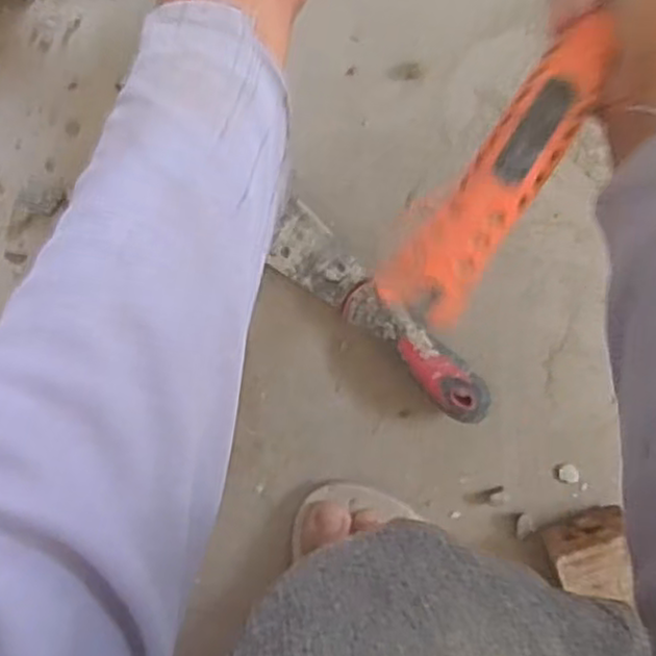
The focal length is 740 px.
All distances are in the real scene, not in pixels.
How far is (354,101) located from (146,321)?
0.260 metres

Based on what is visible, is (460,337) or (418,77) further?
(460,337)

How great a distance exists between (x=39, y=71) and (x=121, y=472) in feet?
1.049

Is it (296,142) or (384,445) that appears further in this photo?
(384,445)

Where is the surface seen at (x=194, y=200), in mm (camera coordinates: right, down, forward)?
(-46, -45, 255)

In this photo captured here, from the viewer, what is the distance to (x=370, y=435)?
509 millimetres

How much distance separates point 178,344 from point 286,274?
0.769ft

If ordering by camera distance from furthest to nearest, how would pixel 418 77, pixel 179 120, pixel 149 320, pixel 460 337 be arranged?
1. pixel 460 337
2. pixel 418 77
3. pixel 179 120
4. pixel 149 320

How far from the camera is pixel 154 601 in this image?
0.731ft

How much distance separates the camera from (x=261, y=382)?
1.625 feet

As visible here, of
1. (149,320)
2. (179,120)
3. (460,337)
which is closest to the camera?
(149,320)

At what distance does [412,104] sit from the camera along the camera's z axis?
443 mm

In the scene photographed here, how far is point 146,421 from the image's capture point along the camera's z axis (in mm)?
230

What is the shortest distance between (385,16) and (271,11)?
0.514ft

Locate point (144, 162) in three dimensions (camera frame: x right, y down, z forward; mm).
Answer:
(-63, -58, 255)

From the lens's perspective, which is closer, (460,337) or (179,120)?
(179,120)

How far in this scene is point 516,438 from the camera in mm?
504

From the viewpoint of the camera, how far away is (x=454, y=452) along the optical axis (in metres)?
0.503

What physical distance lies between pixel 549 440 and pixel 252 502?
0.202 meters

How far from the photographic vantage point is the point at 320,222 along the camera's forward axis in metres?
0.461

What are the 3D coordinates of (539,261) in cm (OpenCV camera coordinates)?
(13.5, -4.4, 46.5)

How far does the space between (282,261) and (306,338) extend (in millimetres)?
53

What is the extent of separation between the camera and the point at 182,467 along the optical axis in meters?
0.238
